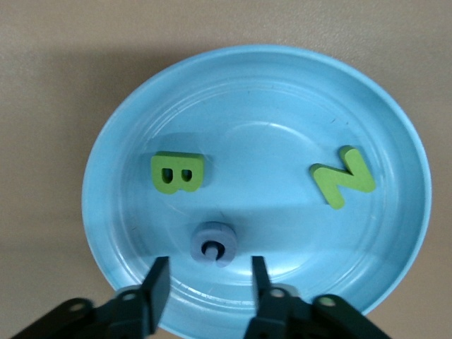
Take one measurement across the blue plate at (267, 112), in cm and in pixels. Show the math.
Physical size ≈ 18.8 cm
Edge pixels: (84, 222), (425, 155)
Apparent size = √((425 - 84)² + (222 - 155)²) = 348 px
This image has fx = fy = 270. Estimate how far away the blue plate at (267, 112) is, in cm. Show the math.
Distance from the camera = focal length · physical size / apparent size = 270 · 18.8 / 348 = 14.6 cm
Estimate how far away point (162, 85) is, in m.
0.132
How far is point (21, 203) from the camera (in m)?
0.181
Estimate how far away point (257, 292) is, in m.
0.124
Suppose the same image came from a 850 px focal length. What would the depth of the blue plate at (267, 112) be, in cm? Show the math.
Distance from the camera = focal length · physical size / apparent size = 850 · 18.8 / 348 = 45.9 cm
